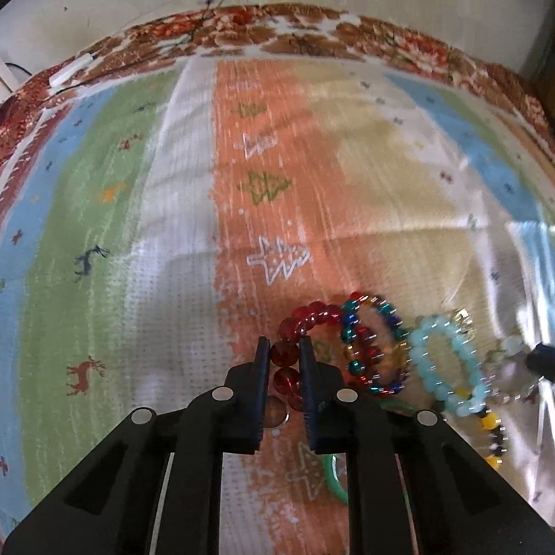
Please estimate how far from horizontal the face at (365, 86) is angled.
0°

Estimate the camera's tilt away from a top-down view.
25°

